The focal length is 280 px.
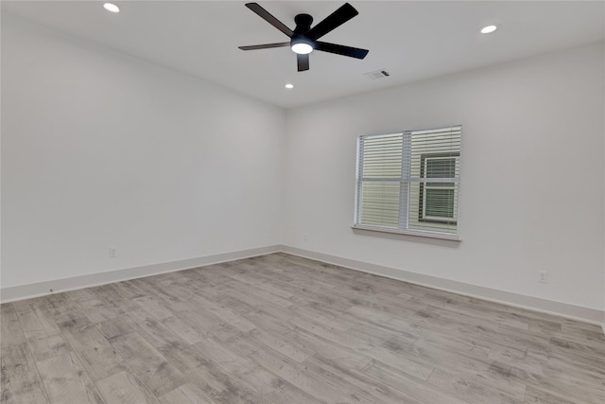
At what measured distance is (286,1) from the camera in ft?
7.79

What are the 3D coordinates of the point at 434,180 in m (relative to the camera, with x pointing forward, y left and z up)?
(3.85, -1.84, 0.30)

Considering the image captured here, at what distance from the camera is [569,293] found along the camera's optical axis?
115 inches

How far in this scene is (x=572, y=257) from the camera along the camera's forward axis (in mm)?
2918

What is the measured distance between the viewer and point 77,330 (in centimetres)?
234

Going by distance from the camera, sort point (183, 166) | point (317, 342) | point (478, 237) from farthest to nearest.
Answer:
1. point (183, 166)
2. point (478, 237)
3. point (317, 342)

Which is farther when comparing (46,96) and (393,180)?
(393,180)

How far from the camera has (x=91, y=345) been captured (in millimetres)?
2125

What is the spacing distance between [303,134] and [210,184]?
79.6 inches

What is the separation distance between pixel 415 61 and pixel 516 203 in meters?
2.07

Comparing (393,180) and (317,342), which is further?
(393,180)

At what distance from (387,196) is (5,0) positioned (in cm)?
484

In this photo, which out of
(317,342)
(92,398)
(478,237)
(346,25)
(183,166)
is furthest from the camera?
(183,166)

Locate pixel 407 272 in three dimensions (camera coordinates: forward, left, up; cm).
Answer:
(400, -153, -101)

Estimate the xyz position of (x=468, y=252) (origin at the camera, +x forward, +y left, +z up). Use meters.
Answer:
(3.52, -2.12, -0.64)

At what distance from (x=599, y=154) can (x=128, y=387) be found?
14.9 feet

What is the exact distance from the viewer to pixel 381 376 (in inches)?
74.3

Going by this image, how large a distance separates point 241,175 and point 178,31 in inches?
95.9

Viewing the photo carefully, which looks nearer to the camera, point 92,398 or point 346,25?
point 92,398

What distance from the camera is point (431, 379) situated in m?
1.87

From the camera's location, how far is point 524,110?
3172 millimetres

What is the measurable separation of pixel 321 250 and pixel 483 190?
269 centimetres

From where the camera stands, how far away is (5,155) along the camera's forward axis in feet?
9.20
